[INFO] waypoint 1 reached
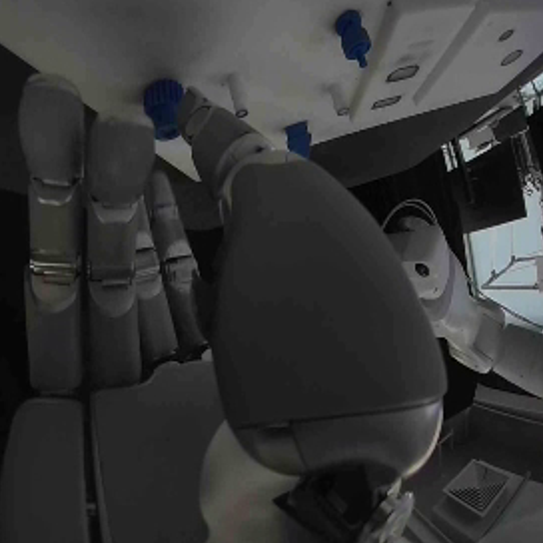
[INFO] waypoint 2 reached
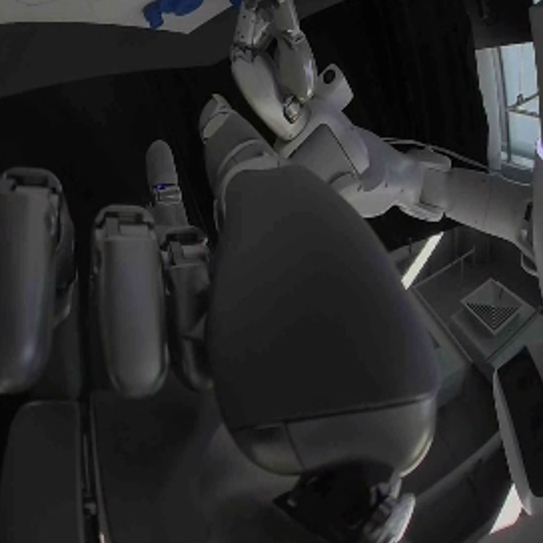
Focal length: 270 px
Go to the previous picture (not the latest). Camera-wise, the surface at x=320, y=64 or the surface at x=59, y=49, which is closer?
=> The surface at x=59, y=49.
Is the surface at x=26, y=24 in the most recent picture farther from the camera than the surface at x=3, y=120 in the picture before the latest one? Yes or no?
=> Yes.
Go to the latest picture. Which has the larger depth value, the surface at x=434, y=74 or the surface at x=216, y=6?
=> The surface at x=434, y=74.
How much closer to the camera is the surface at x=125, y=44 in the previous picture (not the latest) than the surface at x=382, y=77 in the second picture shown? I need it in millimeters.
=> 1060 mm.
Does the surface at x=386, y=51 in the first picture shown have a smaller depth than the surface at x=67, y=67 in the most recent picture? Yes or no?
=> Yes.
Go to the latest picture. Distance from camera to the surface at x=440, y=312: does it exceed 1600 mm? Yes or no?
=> Yes.
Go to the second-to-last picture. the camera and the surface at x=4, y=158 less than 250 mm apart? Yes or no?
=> Yes.
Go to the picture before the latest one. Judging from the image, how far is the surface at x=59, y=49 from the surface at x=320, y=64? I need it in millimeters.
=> 135 mm.
